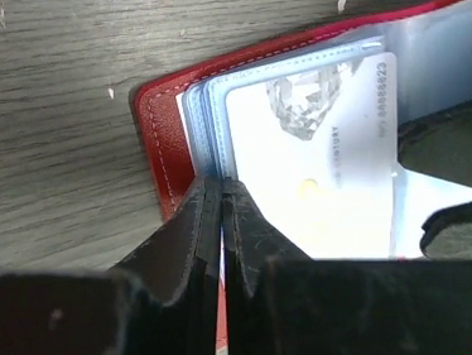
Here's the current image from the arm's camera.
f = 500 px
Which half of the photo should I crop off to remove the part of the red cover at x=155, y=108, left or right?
left
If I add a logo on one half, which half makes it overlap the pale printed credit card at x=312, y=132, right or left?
right
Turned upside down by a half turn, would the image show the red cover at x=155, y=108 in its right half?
yes
